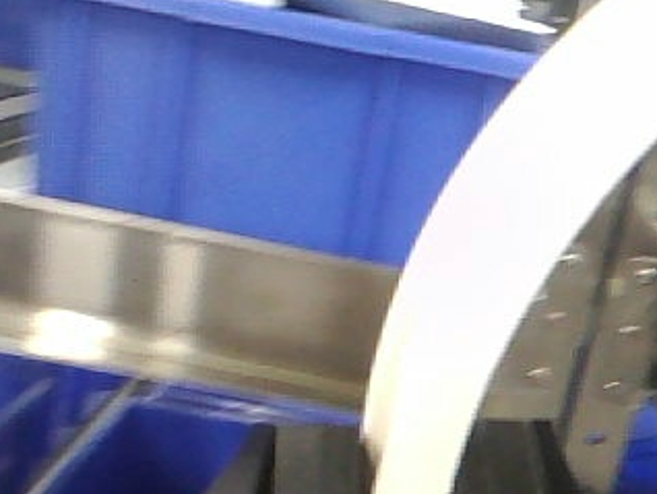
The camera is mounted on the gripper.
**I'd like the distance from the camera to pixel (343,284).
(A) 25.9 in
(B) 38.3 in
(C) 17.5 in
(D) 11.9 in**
(A)

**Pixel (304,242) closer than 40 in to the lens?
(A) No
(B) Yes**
(B)

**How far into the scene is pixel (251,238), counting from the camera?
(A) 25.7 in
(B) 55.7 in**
(A)

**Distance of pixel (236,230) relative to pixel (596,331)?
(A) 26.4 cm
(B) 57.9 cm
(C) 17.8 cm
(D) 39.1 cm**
(A)

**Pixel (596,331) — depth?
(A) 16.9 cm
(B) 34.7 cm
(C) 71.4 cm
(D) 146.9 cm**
(C)

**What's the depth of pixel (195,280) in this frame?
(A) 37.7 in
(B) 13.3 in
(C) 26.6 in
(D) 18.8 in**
(C)

